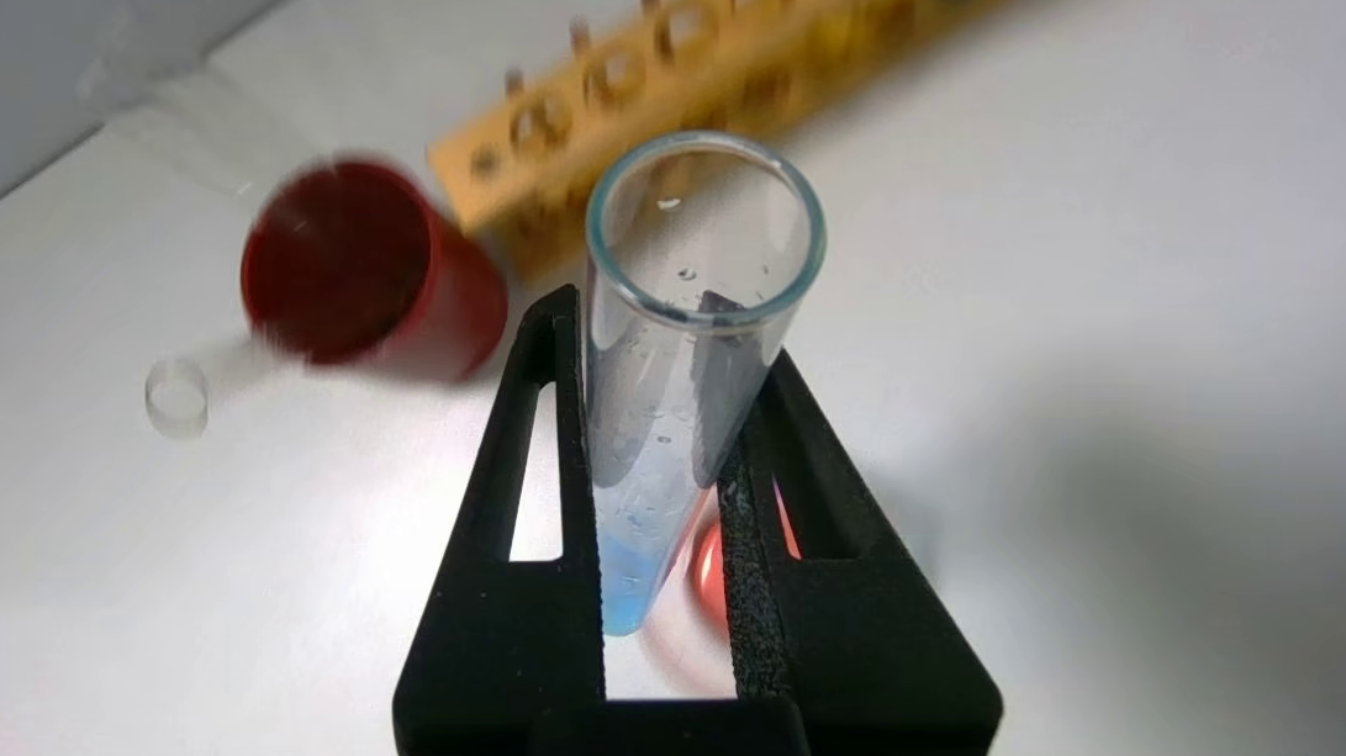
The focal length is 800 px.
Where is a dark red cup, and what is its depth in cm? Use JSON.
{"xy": [374, 291], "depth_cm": 34.7}
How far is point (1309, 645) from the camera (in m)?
0.261
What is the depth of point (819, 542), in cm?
8.8
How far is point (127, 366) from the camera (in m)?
0.421
